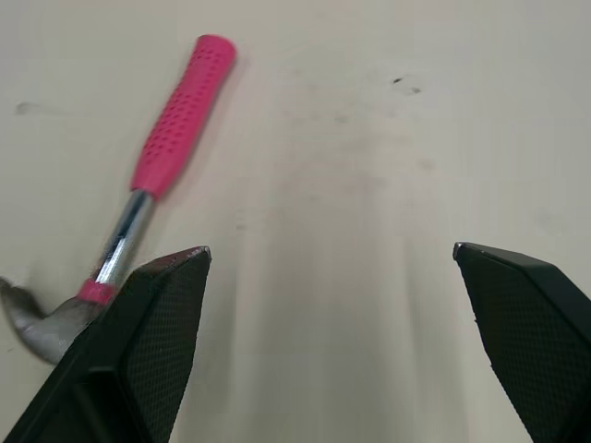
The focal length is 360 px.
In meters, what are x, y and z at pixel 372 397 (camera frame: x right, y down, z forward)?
(0.026, 0.062, 0.127)

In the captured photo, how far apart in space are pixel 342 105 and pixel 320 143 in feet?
0.089

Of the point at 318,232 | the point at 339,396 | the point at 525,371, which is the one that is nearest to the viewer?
the point at 525,371

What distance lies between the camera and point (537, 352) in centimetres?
6.8

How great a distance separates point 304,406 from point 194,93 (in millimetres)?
152

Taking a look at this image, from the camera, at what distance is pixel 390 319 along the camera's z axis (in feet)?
0.458

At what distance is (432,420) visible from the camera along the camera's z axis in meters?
0.121

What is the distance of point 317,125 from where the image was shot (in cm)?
18.3

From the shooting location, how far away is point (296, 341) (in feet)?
0.449

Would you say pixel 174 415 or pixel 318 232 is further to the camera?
pixel 318 232

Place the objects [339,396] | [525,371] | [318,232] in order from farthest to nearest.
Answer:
[318,232] > [339,396] > [525,371]

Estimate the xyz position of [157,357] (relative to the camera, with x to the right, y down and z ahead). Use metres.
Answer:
(-0.026, 0.025, 0.066)

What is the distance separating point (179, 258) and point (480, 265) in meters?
0.074

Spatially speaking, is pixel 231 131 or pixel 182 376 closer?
pixel 182 376

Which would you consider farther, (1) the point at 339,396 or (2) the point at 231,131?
(2) the point at 231,131

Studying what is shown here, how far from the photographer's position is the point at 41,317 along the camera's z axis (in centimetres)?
13.3

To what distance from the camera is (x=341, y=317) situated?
141mm

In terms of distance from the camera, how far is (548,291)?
6.5 centimetres

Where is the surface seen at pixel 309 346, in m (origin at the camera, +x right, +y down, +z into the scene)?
(0.005, 0.047, 0.136)

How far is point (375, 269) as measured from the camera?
14.9 centimetres

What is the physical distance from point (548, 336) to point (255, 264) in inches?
4.21

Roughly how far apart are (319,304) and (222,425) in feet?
0.180

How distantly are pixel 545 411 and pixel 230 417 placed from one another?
9.6 centimetres
